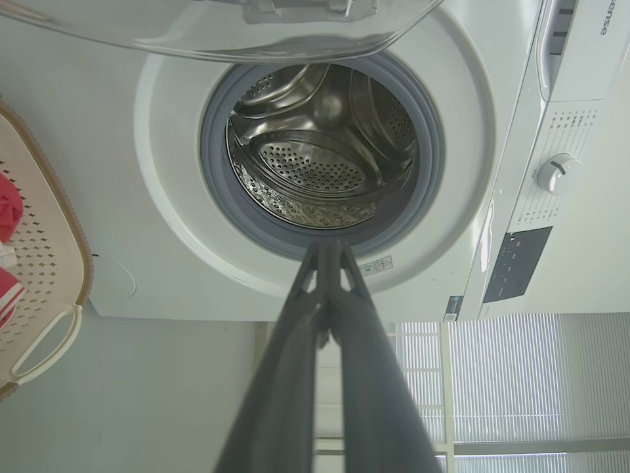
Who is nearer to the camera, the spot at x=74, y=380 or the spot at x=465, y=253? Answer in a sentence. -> Comparing the spot at x=74, y=380 with the spot at x=465, y=253, the nearer to the camera is the spot at x=465, y=253.
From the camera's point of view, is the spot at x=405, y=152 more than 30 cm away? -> yep
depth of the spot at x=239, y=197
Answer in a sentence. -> The spot at x=239, y=197 appears at a camera distance of 52.3 cm.
